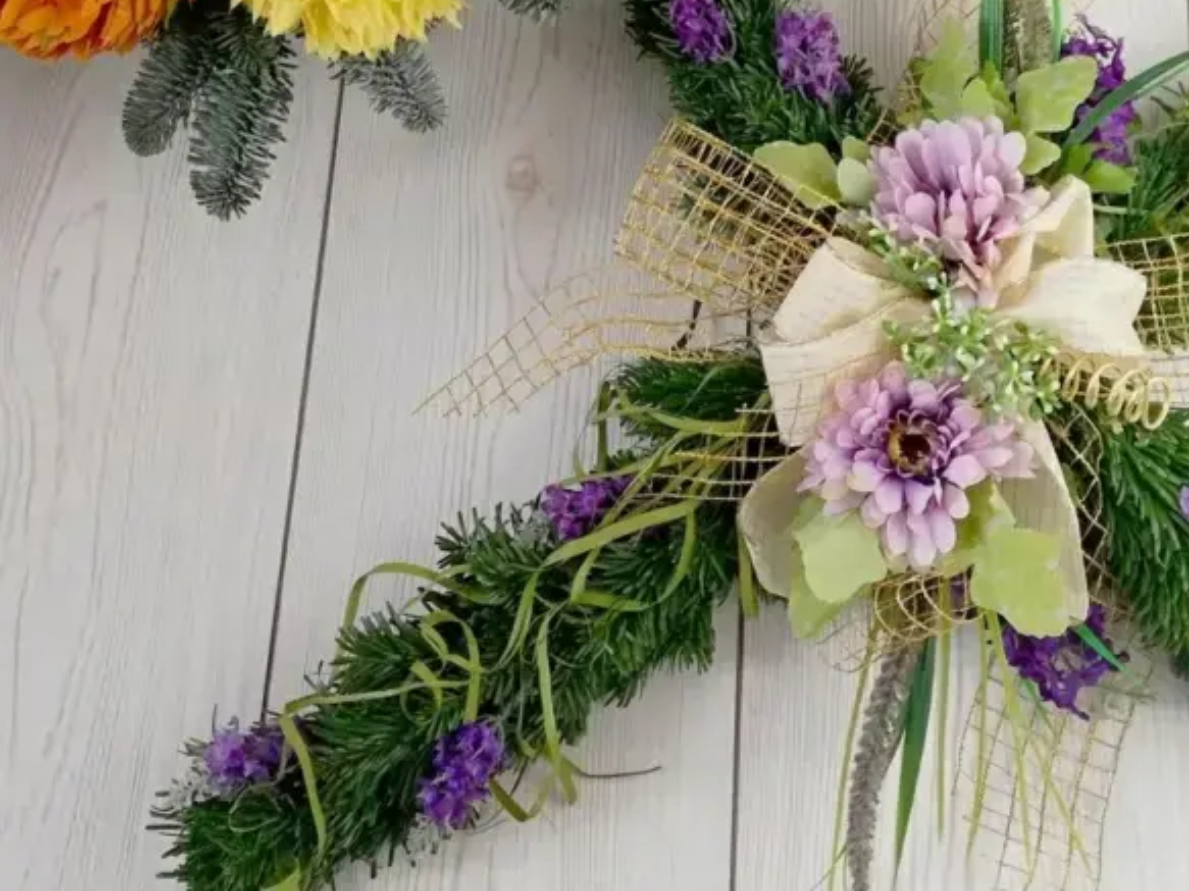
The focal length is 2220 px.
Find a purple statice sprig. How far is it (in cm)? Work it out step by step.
Position in the image: (1102, 88)
Opposite edges: (1086, 17), (1118, 164)
Apparent span = √((1118 - 1086)² + (164 - 17)²) = 150 px
Real span ≈ 5.6 cm
Depth = focal length · real span / apparent span = 2220 · 5.6 / 150 = 82.9 cm
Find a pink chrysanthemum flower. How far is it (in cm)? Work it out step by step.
Position in the image: (908, 461)
Opposite edges: (808, 451), (1030, 472)
Apparent span = √((1030 - 808)² + (472 - 451)²) = 223 px
Real span ≈ 7.2 cm
Depth = focal length · real span / apparent span = 2220 · 7.2 / 223 = 71.7 cm
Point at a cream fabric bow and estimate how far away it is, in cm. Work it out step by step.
Position in the image: (861, 349)
Opposite edges: (739, 508), (1134, 272)
Apparent span = √((1134 - 739)² + (508 - 272)²) = 460 px
Real span ≈ 15.4 cm
Depth = focal length · real span / apparent span = 2220 · 15.4 / 460 = 74.3 cm
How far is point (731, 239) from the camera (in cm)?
78.8
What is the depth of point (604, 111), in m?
0.903
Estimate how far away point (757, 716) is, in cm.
82.2
